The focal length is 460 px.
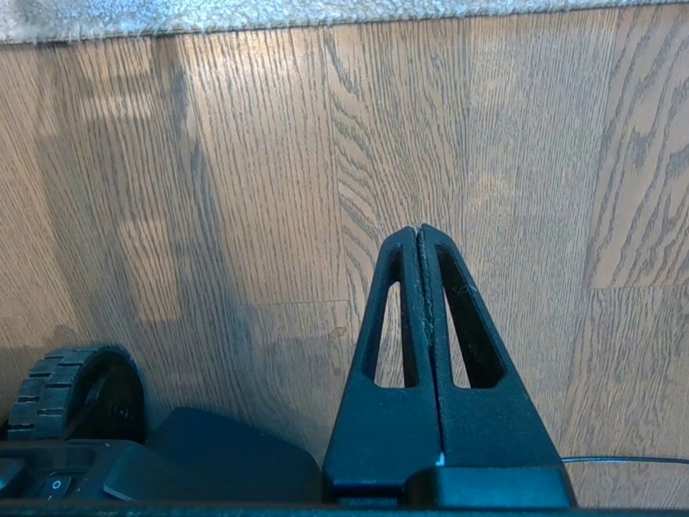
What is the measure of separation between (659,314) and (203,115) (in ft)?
1.653

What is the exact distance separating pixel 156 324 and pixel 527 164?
16.74 inches

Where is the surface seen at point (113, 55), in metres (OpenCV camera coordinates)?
(-0.200, -0.176, 0.418)

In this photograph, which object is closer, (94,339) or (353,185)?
(353,185)

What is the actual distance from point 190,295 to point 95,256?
0.338 ft

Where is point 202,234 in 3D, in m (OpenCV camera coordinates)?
(-0.143, -0.024, 0.480)

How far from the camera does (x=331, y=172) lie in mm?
442

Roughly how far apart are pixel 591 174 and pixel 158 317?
471mm

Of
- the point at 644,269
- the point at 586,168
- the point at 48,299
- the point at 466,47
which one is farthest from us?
the point at 48,299

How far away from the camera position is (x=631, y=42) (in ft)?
1.225

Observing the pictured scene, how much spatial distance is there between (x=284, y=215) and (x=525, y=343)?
29.3 centimetres

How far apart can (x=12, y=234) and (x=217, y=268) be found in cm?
21.0

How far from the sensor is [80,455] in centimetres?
36.9

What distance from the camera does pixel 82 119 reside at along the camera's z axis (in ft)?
1.454

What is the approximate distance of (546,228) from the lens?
1.453 ft

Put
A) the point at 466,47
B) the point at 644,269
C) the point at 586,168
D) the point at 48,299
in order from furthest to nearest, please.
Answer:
1. the point at 48,299
2. the point at 644,269
3. the point at 586,168
4. the point at 466,47

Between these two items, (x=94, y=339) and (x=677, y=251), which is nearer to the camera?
(x=677, y=251)

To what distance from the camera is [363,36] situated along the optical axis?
392 mm

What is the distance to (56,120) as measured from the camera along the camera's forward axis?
44.6 centimetres

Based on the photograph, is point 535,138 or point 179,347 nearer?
point 535,138

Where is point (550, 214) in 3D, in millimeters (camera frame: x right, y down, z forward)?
(201, -43, 437)

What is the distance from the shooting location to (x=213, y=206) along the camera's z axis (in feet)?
1.532

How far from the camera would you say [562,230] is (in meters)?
0.442
